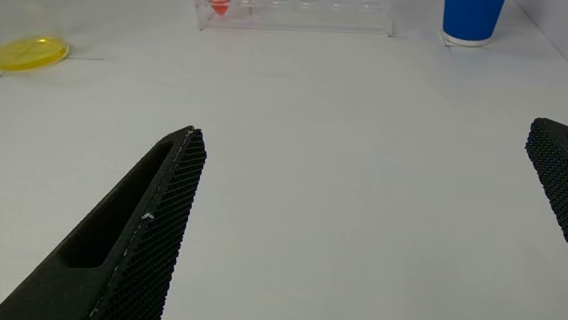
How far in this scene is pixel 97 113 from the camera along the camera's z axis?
15.66 inches

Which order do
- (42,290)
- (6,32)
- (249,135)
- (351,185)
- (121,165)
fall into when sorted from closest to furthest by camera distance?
(42,290) < (351,185) < (121,165) < (249,135) < (6,32)

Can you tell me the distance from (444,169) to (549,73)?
0.718 ft

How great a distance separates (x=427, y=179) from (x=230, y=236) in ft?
0.485

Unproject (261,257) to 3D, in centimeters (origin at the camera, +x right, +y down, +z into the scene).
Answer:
(-1.3, 5.9, 26.6)

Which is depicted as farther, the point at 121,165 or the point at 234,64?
the point at 234,64

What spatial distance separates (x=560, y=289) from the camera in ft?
0.766

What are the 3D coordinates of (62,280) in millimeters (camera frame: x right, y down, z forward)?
(-37, 21, 78)

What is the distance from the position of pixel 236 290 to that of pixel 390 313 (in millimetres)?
87

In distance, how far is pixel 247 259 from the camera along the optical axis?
265mm

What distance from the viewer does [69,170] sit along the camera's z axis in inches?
13.34

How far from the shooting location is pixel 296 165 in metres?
0.331

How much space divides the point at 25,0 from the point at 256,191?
1.033 feet

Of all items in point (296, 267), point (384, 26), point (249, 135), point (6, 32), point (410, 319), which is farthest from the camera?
point (384, 26)

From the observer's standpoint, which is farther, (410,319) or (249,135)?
(249,135)

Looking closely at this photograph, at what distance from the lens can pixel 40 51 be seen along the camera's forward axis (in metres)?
0.469

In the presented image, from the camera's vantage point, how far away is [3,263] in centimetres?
27.4

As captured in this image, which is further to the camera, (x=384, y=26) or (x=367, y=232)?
(x=384, y=26)

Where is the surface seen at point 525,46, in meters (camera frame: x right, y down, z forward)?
(0.288, -0.136, 0.481)

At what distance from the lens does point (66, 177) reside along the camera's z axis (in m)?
0.332

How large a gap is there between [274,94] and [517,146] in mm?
221

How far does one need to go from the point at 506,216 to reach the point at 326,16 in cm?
34.2

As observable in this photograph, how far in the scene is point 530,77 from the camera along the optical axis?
0.425 meters
